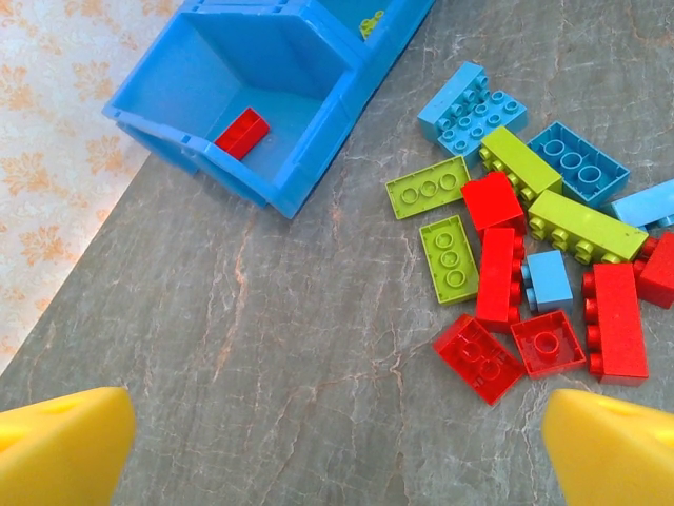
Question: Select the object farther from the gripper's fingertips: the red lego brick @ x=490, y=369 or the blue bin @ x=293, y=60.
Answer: blue bin

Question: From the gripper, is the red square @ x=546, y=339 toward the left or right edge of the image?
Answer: right

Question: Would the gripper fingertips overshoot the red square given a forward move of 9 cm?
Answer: No

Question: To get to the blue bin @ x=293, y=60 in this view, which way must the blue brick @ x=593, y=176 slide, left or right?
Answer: left

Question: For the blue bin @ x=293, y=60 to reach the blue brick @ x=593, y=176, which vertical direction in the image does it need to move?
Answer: down

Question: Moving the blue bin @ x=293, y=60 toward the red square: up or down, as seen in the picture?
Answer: down

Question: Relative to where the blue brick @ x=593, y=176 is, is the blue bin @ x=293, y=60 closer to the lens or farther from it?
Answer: farther

